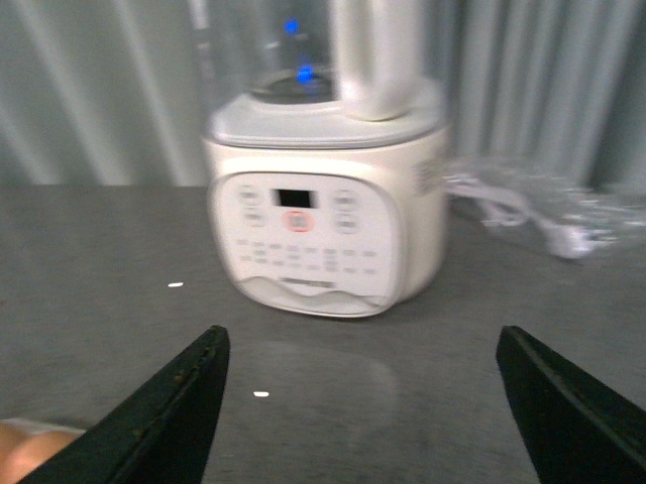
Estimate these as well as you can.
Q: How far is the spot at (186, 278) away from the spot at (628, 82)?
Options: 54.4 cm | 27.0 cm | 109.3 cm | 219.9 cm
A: 54.4 cm
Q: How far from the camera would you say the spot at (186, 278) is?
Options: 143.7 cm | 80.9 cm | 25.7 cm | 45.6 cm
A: 45.6 cm
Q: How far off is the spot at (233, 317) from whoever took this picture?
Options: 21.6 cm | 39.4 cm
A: 39.4 cm
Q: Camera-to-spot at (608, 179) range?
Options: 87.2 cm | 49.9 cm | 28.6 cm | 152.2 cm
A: 49.9 cm
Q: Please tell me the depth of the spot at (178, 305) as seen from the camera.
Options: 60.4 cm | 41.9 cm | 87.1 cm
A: 41.9 cm
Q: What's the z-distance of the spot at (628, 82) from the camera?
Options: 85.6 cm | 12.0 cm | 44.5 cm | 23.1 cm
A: 44.5 cm
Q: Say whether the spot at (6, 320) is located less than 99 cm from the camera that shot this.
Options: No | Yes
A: Yes
